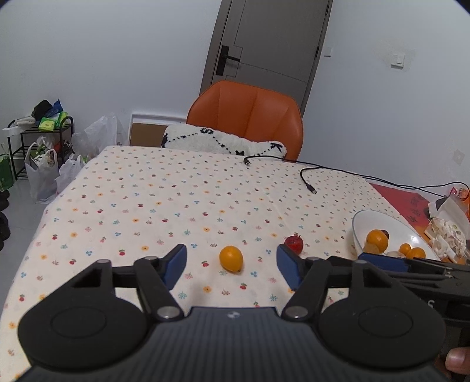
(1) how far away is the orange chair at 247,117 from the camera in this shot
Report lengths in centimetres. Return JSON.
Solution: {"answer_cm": 90.4}
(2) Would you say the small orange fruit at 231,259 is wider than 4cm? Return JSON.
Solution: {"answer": false}
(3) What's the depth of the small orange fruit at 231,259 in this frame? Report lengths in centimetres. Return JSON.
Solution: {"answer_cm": 21.6}
